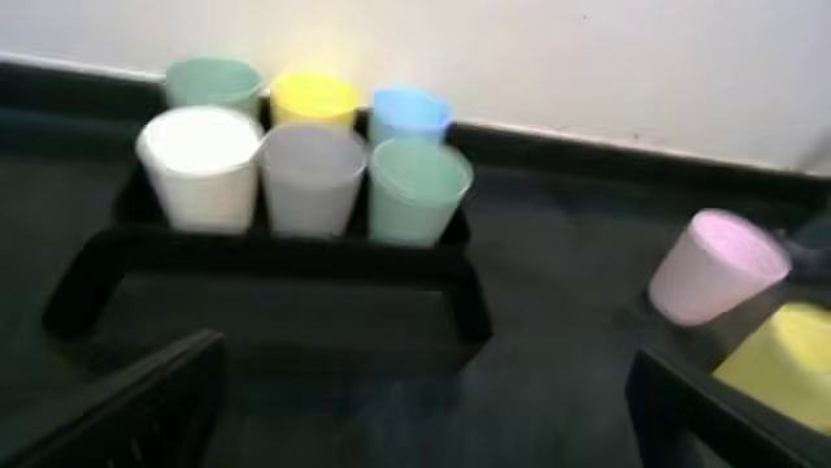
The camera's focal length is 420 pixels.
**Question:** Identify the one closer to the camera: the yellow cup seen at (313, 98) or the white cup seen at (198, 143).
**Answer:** white cup

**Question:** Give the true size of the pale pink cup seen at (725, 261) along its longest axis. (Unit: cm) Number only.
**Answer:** 10.4

